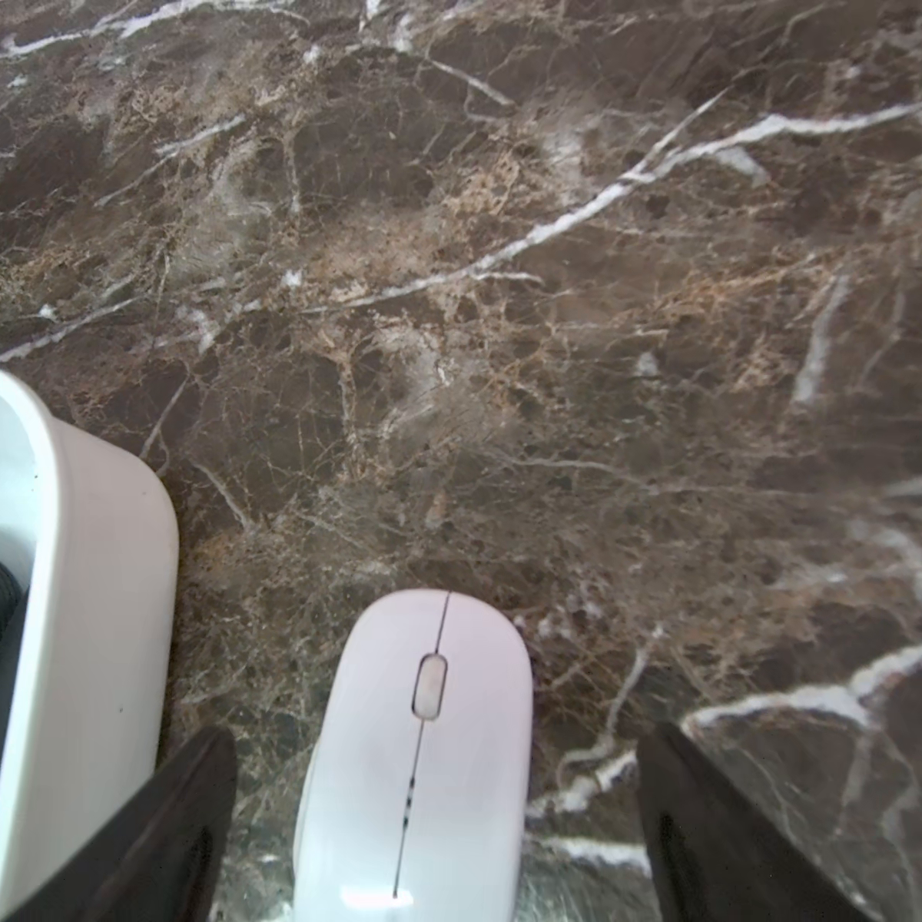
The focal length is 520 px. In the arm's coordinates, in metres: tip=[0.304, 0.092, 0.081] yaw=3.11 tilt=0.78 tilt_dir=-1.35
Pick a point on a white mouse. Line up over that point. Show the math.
White mouse: pixel (410, 824)
Where the gripper would land: (471, 717)
Offset right in the image ≈ -0.014 m
Offset up in the image ≈ -0.022 m
Image right, in the arm's axes = (cos(yaw), sin(yaw)) = (cos(3.11), sin(3.11)) = (-1.000, 0.032)
Image up, in the arm's axes = (-sin(yaw), cos(yaw)) = (-0.032, -1.000)
Move = offset right · image right + offset up · image up = -0.014 · (-1.000, 0.032) + (-0.022) · (-0.032, -1.000) = (0.015, 0.022) m
Target = tip + move = (0.304, 0.092) + (0.015, 0.022) = (0.319, 0.114) m
Distance to move = √(0.015² + 0.022²) = 0.027 m
Lined up before moving (within 0.02 m)? 0.027 ≥ 0.02, so no
